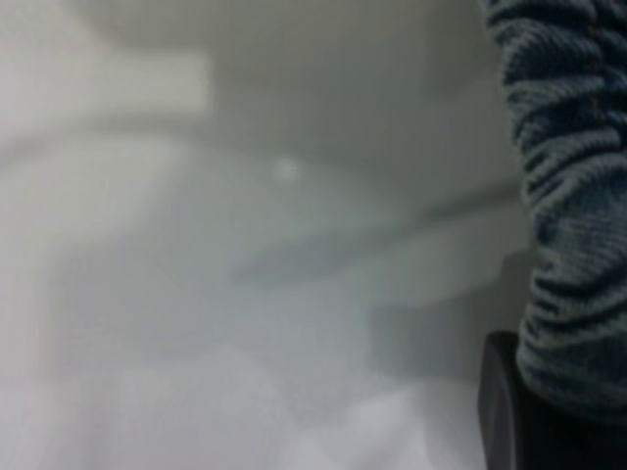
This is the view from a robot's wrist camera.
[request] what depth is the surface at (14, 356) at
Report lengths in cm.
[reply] 22.6
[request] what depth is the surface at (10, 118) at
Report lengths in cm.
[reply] 21.4
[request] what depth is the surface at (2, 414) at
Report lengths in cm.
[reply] 23.2
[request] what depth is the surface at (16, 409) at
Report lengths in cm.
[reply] 23.1
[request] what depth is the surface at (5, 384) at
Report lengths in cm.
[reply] 22.8
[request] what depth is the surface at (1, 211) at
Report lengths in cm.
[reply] 21.9
